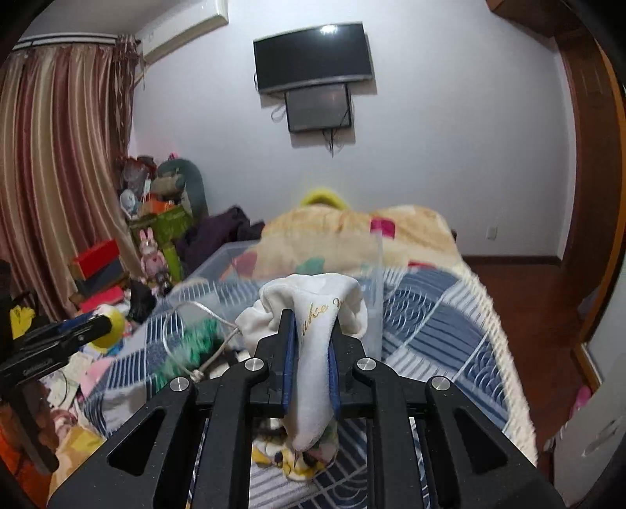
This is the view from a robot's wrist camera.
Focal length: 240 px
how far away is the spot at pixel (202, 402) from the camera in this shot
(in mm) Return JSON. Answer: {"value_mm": 62}
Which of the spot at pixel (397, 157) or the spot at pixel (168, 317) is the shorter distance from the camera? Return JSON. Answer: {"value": "spot at pixel (168, 317)"}
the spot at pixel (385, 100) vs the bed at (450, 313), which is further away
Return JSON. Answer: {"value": "spot at pixel (385, 100)"}
